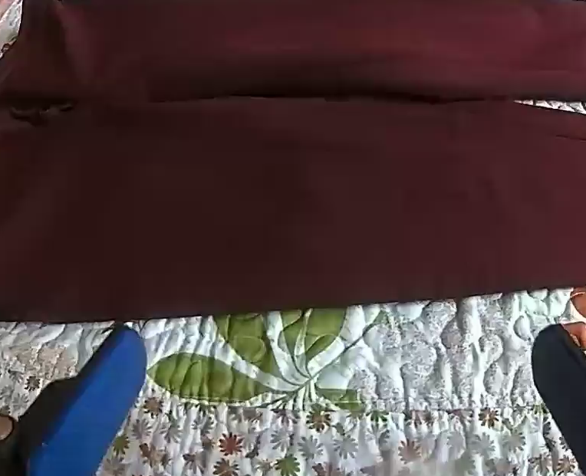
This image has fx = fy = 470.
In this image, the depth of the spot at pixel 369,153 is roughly 13.0 inches.
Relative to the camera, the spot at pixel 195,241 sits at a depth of 12.3 inches.
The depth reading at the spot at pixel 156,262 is 12.1 inches.
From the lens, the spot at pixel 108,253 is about 12.3 inches away.
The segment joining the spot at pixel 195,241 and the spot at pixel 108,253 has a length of 2.5 inches.
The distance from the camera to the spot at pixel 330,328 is 11.2 inches.
